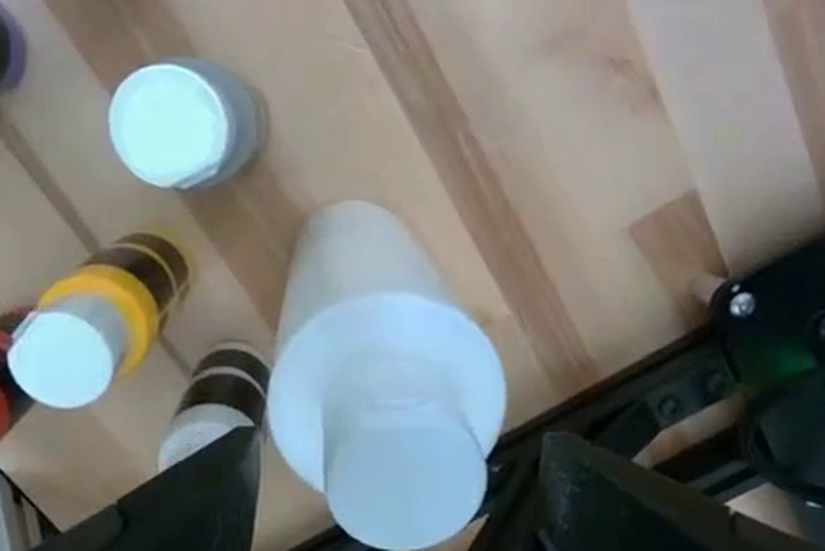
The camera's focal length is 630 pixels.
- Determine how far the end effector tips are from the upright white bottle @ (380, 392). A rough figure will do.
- Roughly 1 cm.
